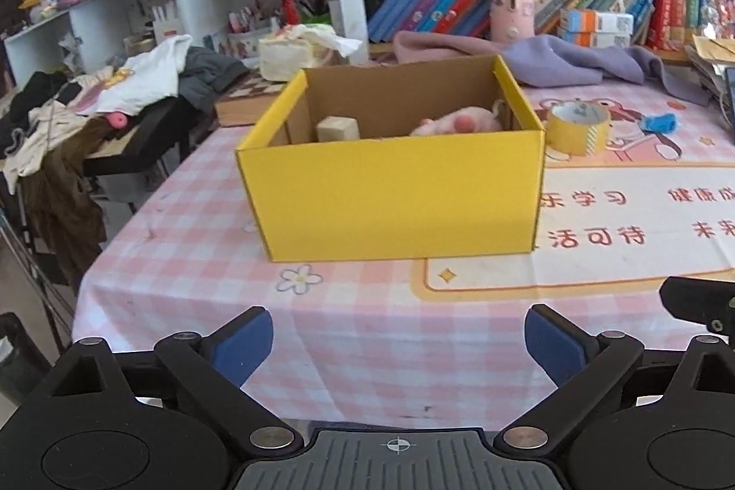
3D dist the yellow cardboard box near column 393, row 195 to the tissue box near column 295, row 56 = 42 cm
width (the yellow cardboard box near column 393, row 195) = 24 cm
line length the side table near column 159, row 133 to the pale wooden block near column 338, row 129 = 41 cm
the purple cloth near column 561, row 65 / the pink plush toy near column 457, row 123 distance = 38 cm
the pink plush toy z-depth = 42 cm
